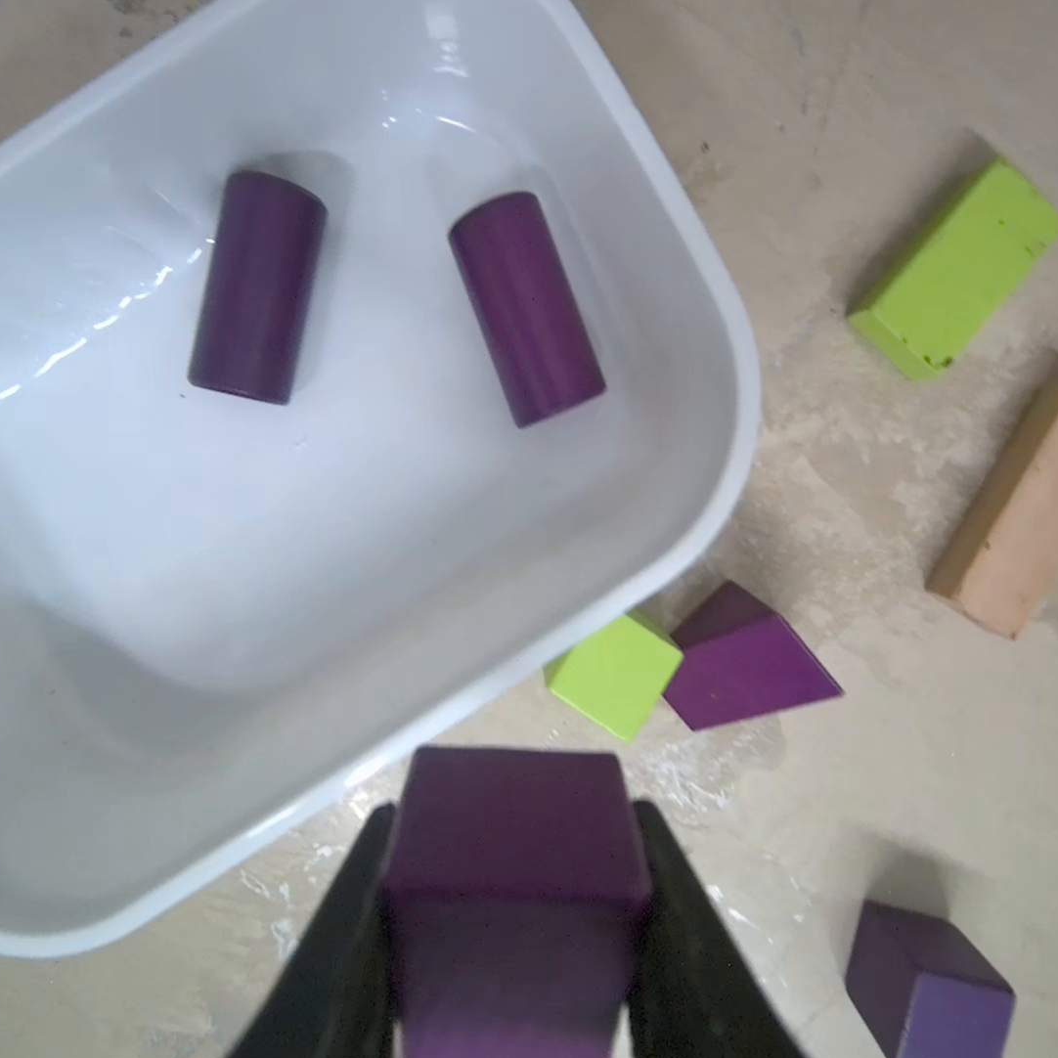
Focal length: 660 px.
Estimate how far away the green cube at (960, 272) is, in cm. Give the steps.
Real size ≈ 3.1 cm
Opposite edges: (921, 236), (998, 306)
Apparent size = √((998 - 921)² + (306 - 236)²) = 104 px
Distance = focal length × real size / apparent size = 660 × 3.1 / 104 = 19.7 cm
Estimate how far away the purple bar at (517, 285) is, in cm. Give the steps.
Real size ≈ 5.9 cm
Opposite edges: (487, 202), (563, 410)
Apparent size = √((563 - 487)² + (410 - 202)²) = 221 px
Distance = focal length × real size / apparent size = 660 × 5.9 / 221 = 17.6 cm
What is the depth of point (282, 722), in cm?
21.1
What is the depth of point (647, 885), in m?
0.07
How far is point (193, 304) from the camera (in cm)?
21.4
